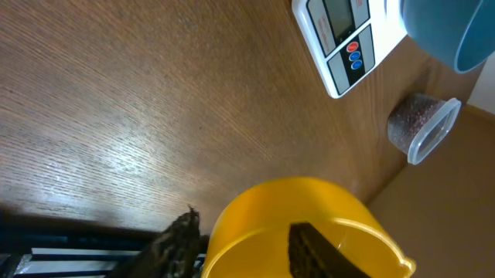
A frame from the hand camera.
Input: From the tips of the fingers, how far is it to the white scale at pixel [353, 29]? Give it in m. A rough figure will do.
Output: 0.22 m
